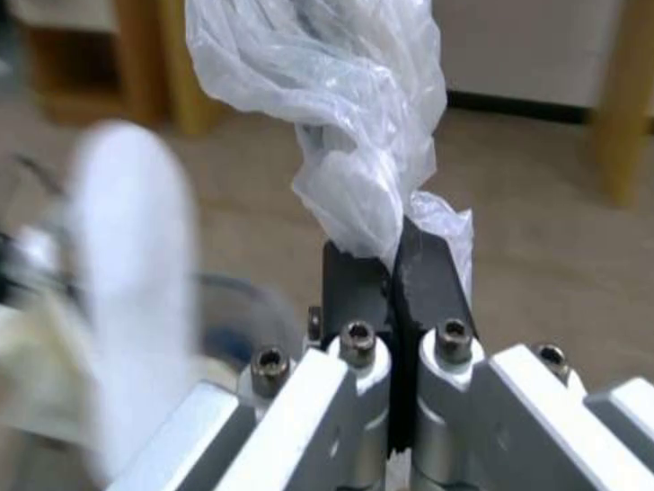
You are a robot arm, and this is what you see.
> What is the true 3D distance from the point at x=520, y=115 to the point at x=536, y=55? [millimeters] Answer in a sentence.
Taking depth into account, the point at x=520, y=115 and the point at x=536, y=55 are 173 millimeters apart.
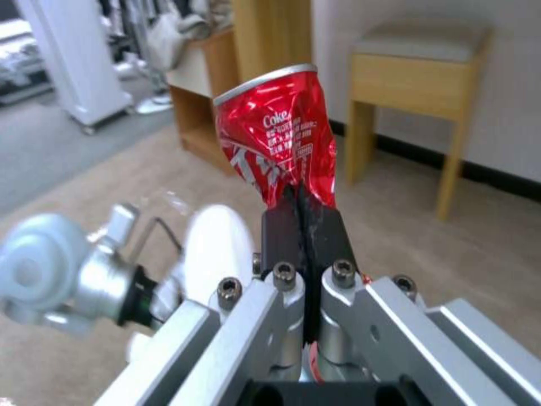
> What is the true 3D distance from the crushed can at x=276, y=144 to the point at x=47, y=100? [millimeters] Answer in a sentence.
Taking depth into account, the crushed can at x=276, y=144 and the point at x=47, y=100 are 3383 millimeters apart.
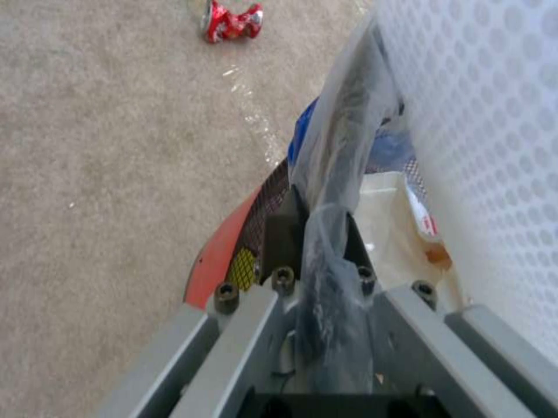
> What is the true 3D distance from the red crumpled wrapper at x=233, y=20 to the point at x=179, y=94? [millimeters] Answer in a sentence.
Taking depth into account, the red crumpled wrapper at x=233, y=20 and the point at x=179, y=94 are 166 millimeters apart.
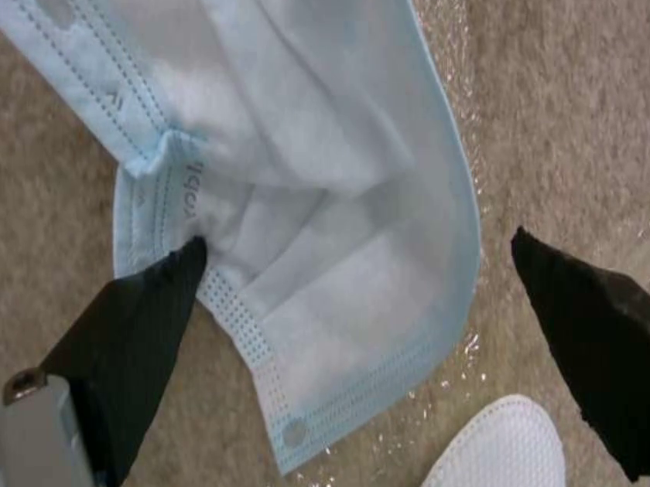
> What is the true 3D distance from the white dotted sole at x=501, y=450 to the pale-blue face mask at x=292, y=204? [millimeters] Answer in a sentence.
Taking depth into account, the white dotted sole at x=501, y=450 and the pale-blue face mask at x=292, y=204 are 132 millimeters apart.
